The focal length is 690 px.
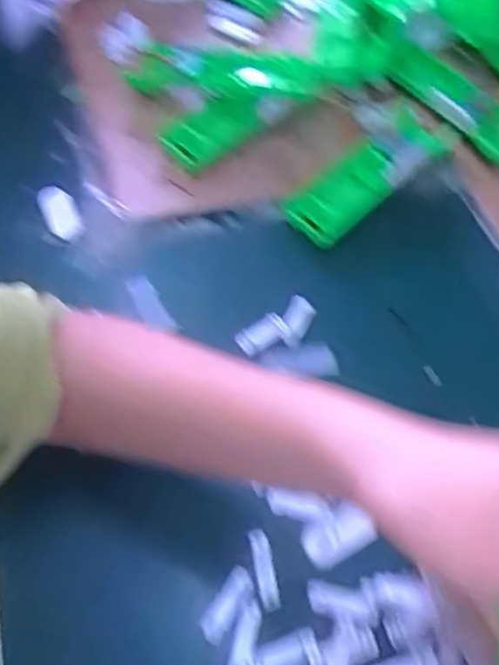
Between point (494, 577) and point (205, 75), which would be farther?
point (205, 75)

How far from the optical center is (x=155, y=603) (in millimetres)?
425

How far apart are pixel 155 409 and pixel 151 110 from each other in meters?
0.362

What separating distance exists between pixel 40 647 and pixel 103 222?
11.61 inches

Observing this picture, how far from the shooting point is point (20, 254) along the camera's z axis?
0.522 meters

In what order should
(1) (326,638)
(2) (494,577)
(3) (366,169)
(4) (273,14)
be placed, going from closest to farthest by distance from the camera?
(2) (494,577) → (1) (326,638) → (3) (366,169) → (4) (273,14)

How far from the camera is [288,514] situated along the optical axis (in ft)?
1.358

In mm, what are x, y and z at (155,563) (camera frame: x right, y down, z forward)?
(-58, 142, 430)

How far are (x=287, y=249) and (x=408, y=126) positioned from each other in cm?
17.1

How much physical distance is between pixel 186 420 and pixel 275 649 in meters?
0.149

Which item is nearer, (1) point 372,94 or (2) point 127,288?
(2) point 127,288

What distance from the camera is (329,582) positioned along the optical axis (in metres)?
0.394

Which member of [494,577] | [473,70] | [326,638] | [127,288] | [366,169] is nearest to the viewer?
[494,577]

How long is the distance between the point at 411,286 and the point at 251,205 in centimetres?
14.2

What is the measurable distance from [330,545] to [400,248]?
9.30 inches

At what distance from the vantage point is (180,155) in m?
0.563

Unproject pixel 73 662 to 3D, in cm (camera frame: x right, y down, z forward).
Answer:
(-10.4, 19.6, 41.7)

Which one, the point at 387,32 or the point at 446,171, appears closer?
the point at 446,171

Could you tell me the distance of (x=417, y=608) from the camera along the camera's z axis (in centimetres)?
38.0

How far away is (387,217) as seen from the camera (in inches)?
21.23

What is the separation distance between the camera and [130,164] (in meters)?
0.566

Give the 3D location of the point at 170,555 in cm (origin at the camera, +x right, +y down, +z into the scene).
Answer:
(-4.9, 13.8, 43.3)

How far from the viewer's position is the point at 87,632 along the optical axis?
42.2cm
